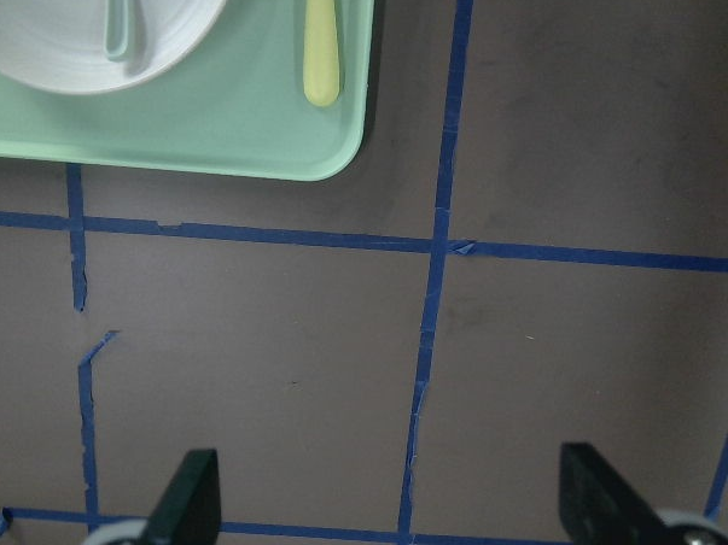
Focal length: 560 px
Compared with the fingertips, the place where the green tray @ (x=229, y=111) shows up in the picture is higher.
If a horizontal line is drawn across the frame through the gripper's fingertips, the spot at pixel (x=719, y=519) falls below it.
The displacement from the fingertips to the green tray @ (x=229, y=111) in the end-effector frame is 9 centimeters left, 13 centimeters up and 21 centimeters forward.
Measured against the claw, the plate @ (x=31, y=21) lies left.
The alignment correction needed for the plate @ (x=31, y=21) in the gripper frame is 20 centimeters left and 18 centimeters up.
